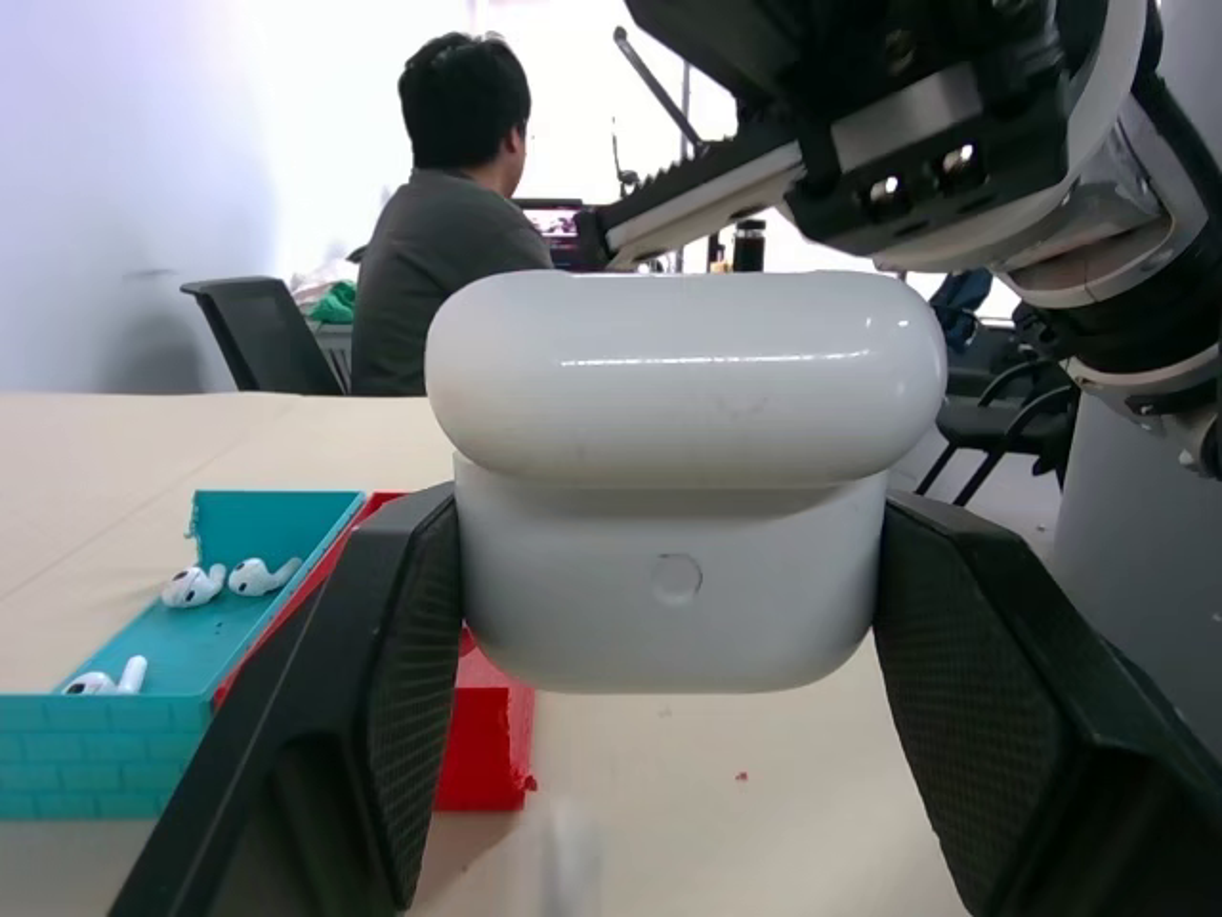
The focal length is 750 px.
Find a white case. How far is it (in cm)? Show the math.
Location: (678, 507)
Edges: (455, 484), (885, 481)
Span in the image = sqrt((885 - 455)**2 + (484 - 481)**2) = 430 px
Physical span ~ 5.0 cm
Depth = focal length * physical span / span in the image = 750 * 5.0 / 430 = 8.7 cm
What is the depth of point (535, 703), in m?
0.255
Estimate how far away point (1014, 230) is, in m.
0.146
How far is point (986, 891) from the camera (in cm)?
6.7
